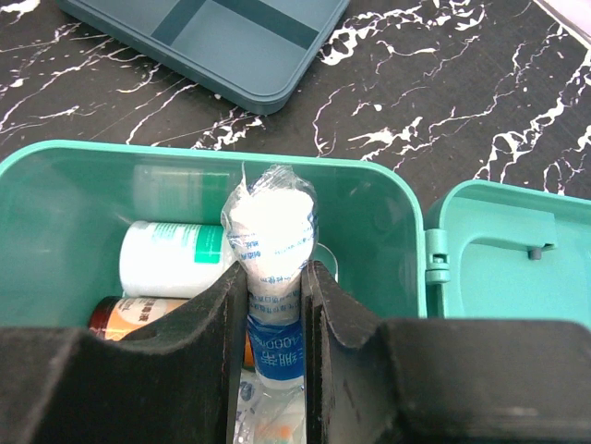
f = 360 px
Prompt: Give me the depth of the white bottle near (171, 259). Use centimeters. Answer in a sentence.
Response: Its depth is about 20.0 cm.

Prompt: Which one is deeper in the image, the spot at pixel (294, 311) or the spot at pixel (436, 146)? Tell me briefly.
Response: The spot at pixel (436, 146), by depth.

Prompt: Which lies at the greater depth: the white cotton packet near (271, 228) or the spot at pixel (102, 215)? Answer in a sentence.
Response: The spot at pixel (102, 215) lies farther out.

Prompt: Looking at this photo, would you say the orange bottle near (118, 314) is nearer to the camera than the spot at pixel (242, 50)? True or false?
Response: true

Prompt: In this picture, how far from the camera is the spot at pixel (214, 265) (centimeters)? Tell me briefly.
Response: 19.9 cm.

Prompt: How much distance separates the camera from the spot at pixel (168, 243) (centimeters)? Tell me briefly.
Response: Roughly 20.2 cm from the viewpoint.

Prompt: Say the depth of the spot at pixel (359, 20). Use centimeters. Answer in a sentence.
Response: The depth is 30.7 cm.

